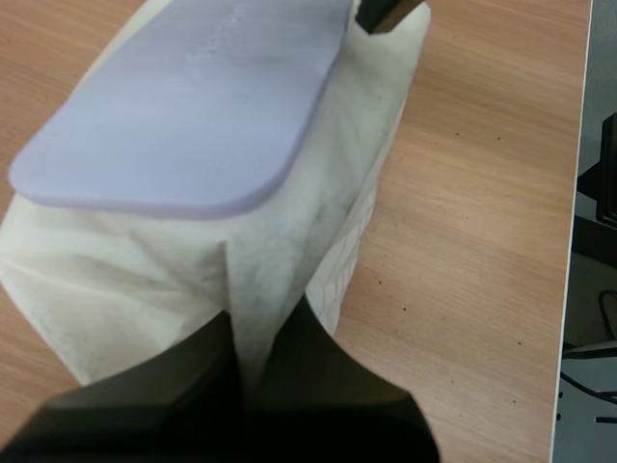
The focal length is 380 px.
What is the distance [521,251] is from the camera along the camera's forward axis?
0.597 feet

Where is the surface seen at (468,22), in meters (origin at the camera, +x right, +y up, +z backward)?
(0.104, 0.141, -0.252)

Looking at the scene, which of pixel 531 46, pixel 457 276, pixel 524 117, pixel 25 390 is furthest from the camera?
pixel 531 46

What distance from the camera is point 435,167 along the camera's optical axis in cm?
19.8

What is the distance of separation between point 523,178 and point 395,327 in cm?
11.1

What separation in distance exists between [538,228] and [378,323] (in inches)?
3.92

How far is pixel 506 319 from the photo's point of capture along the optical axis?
0.167m

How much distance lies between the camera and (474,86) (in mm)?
226

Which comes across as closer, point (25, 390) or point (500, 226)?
point (25, 390)

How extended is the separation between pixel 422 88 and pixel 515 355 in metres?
0.153

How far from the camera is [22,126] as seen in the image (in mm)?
187

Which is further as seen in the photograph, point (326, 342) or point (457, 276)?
point (457, 276)

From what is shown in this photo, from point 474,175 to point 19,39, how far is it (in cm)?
26.6

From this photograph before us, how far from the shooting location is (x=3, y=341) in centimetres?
14.5

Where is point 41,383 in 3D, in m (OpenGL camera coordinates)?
(-0.103, -0.058, -0.140)

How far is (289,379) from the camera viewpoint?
0.063m

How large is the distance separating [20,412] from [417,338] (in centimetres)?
15.3

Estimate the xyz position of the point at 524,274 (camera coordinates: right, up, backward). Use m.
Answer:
(0.100, -0.021, -0.177)

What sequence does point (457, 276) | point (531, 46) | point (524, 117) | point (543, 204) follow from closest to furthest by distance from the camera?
point (457, 276) → point (543, 204) → point (524, 117) → point (531, 46)

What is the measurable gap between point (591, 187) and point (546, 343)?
0.403 ft

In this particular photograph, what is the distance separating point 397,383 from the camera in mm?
150

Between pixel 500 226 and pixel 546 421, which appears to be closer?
pixel 546 421

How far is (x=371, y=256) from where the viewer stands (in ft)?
0.568
